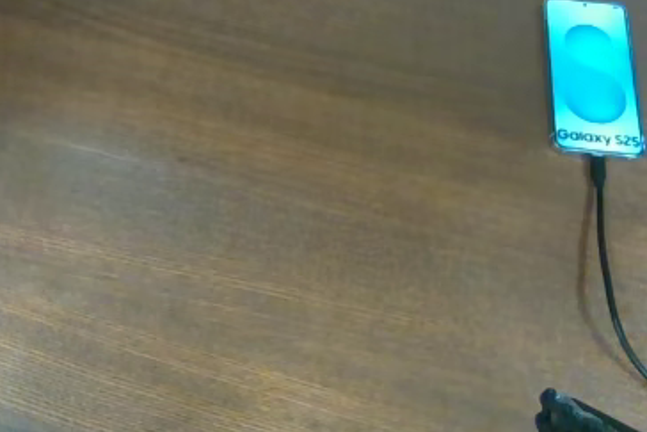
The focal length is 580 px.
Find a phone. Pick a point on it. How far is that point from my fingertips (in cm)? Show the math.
Where the fingertips would meet: at (266, 430), depth ≈ 9.5 cm
Phone: at (596, 111), depth ≈ 45.5 cm
Ahead = object depth − fingertip depth = 45.5 − 9.5 = 36.0 cm
Right of the fingertips ≈ 25.8 cm
Down from the fingertips ≈ -12.5 cm
Straight-line distance = √(ahead² + right² + down²) = √(36.0² + 25.8² + (-12.5)²) = 46.0 cm
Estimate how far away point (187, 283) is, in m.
0.400
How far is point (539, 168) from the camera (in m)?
0.443
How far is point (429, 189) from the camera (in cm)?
43.3
